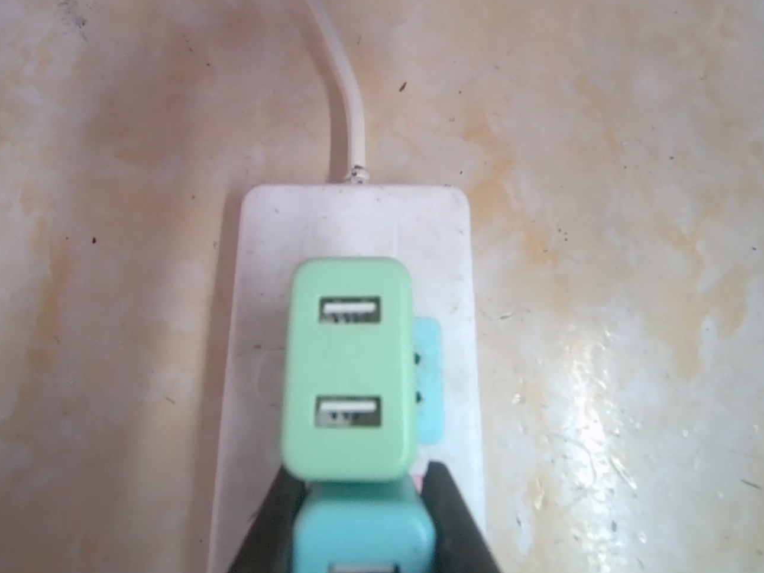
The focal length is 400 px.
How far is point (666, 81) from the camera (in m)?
0.18
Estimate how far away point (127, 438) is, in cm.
14.7
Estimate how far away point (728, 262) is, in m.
0.16
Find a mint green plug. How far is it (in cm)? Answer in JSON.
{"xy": [350, 371], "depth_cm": 8.1}
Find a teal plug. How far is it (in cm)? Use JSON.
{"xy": [362, 553], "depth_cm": 7.2}
